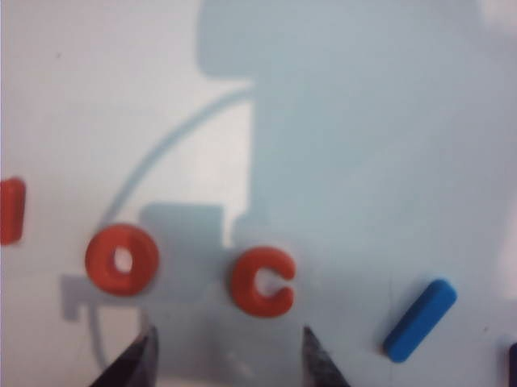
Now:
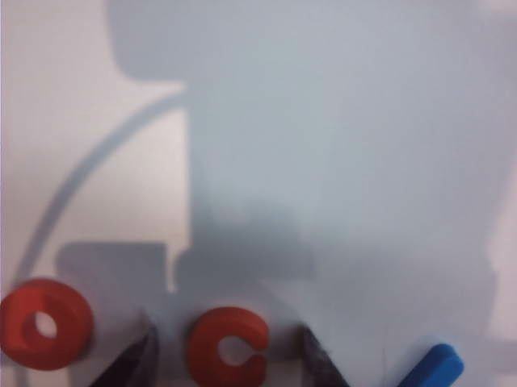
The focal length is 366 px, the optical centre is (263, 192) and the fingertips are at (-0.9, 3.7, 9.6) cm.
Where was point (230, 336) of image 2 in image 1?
[265, 266]
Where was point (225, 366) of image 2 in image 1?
[260, 296]
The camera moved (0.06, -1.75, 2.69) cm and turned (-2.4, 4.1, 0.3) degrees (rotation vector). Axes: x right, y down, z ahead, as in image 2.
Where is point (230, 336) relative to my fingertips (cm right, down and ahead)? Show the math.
In image 1: (265, 266)
Lens distortion: small
With the camera's turn undone = (265, 266) rotated by (2.4, -4.1, -0.3) degrees = (239, 250)
Disparity in y = 250 - 336 = -86 px
Pixels from centre = 250 - 192 = 58 px
Depth = (focal length * move down - pixels from centre * move ahead) / disparity = (366 * (-1.75) - 58 * 2.69) / (-86) = (-640.5 - 156.02) / (-86) = -796.52 / (-86) = 9.3 cm
Right of the camera = (x - centre x) * depth / focal length = (230 - 263) * 9.3 / 366 = -0.8 cm
Down from the camera = (y - centre y) * depth / focal length = (336 - 192) * 9.3 / 366 = 3.7 cm
From the fingertips = (right, down, depth) - fingertips = (-0.8, 3.7, 9.3) - (-0.9, 3.7, 9.6) = (0.1, 0.0, -0.3) cm
If I closed now, would that point be between the fingertips? yes
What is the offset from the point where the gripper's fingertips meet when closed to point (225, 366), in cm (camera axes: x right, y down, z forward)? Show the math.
In image 1: (260, 296)
Lens distortion: small
With the camera's turn undone = (260, 296) rotated by (2.4, -4.1, -0.3) degrees = (234, 280)
Disparity in y = 280 - 366 = -86 px
Pixels from centre = 280 - 192 = 88 px
Depth = (focal length * move down - pixels from centre * move ahead) / disparity = (366 * (-1.75) - 88 * 2.69) / (-86) = (-640.5 - 236.72) / (-86) = -877.22 / (-86) = 10.2 cm
Right of the camera = (x - centre x) * depth / focal length = (225 - 263) * 10.2 / 366 = -1.1 cm
Down from the camera = (y - centre y) * depth / focal length = (366 - 192) * 10.2 / 366 = 4.8 cm
From the fingertips = (right, down, depth) - fingertips = (-1.1, 4.8, 10.2) - (-0.9, 3.7, 9.6) = (-0.2, 1.1, 0.6) cm
If I closed now, would that point be between the fingertips? maybe
